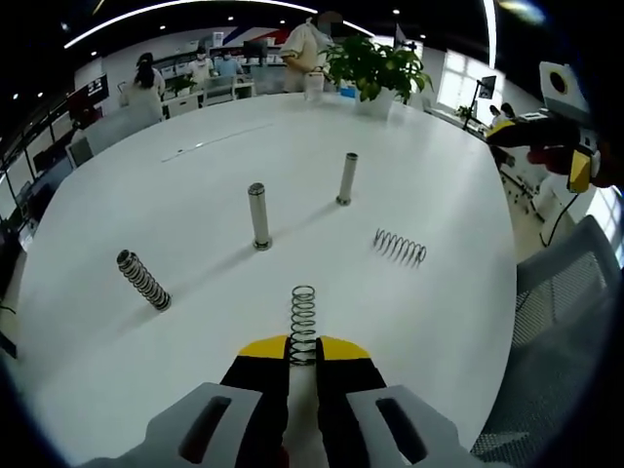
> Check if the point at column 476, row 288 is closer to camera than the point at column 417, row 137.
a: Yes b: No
a
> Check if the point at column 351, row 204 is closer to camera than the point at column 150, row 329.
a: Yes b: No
b
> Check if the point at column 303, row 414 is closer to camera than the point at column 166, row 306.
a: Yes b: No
a
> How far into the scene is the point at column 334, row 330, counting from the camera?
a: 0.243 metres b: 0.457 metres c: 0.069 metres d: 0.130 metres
d
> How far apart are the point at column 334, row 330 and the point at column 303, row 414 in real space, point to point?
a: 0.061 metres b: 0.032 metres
a
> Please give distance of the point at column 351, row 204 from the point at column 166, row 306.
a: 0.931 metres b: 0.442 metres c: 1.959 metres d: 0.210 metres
d
